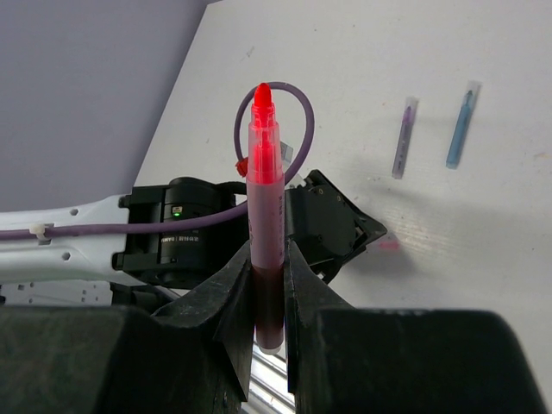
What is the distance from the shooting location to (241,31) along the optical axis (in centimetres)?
77.7

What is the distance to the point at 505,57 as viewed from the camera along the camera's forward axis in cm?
42.6

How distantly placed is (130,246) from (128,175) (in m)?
0.69

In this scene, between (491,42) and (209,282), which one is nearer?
(209,282)

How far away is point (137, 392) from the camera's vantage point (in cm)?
3.6

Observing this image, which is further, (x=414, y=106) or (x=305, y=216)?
(x=414, y=106)

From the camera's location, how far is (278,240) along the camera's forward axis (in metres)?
0.11

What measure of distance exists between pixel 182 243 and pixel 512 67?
446 millimetres

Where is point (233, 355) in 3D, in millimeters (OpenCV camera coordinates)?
(-11, 34, 77)

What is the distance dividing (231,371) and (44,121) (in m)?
0.82

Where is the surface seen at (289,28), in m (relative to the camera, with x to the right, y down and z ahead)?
(0.013, -0.357, 0.681)

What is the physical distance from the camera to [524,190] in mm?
374

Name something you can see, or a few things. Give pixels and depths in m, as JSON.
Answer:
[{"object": "glossy red pen", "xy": [265, 165], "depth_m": 0.092}]

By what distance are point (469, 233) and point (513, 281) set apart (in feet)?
0.22

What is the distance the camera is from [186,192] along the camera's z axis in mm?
254

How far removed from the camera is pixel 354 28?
585mm

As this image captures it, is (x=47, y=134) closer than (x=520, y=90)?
No

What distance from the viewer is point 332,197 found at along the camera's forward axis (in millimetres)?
264
